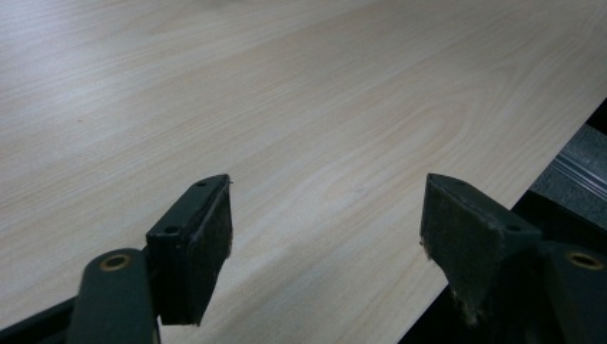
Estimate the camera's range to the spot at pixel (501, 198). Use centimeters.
Seen from the camera, the spot at pixel (501, 198) lies at a depth of 17.1 centimeters.
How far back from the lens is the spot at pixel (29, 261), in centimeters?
The spot at pixel (29, 261) is at a depth of 12.4 centimeters.
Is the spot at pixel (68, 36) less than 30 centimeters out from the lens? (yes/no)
Yes.
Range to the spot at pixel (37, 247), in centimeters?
The depth of the spot at pixel (37, 247) is 12.7 centimeters.
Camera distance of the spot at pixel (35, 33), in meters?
The spot at pixel (35, 33) sits 0.206 meters from the camera.
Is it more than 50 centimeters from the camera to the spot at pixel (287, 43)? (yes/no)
No.
